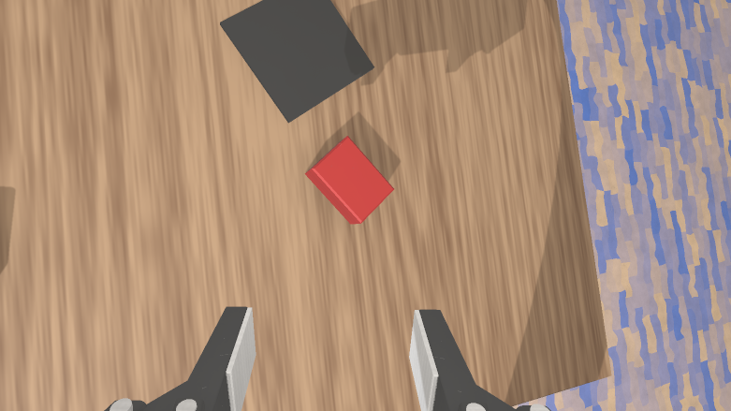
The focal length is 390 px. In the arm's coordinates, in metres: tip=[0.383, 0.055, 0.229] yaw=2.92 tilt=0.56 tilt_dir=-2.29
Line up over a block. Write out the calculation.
Block: pixel (350, 181)
Going straight down, the gripper lands at: (271, 279)
Error right in the image ≈ 0.053 m
Error up in the image ≈ 0.074 m
Image right, in the arm's axes = (cos(yaw), sin(yaw)) = (cos(2.92), sin(2.92)) = (-0.976, 0.220)
Image up, in the arm's axes = (-sin(yaw), cos(yaw)) = (-0.220, -0.976)
Move = error right · image right + error up · image up = 0.053 · (-0.976, 0.220) + 0.074 · (-0.220, -0.976) = (-0.068, -0.061) m
Goal = tip + move = (0.383, 0.055) + (-0.068, -0.061) = (0.315, -0.006) m
Distance to move = √((-0.068)² + (-0.061)²) = 0.091 m
Already lined up (within 0.02 m)? 0.091 ≥ 0.02, so no
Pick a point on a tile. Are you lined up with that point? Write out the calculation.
Tile: pixel (298, 47)
Going straight down, the gripper lands at: (271, 279)
Error right in the image ≈ 0.015 m
Error up in the image ≈ 0.182 m
Image right, in the arm's axes = (cos(yaw), sin(yaw)) = (cos(2.92), sin(2.92)) = (-0.976, 0.220)
Image up, in the arm's axes = (-sin(yaw), cos(yaw)) = (-0.220, -0.976)
Move = error right · image right + error up · image up = 0.015 · (-0.976, 0.220) + 0.182 · (-0.220, -0.976) = (-0.055, -0.174) m
Goal = tip + move = (0.383, 0.055) + (-0.055, -0.174) = (0.328, -0.119) m
Distance to move = √((-0.055)² + (-0.174)²) = 0.182 m
Lined up (within 0.02 m)? 0.182 ≥ 0.02, so no
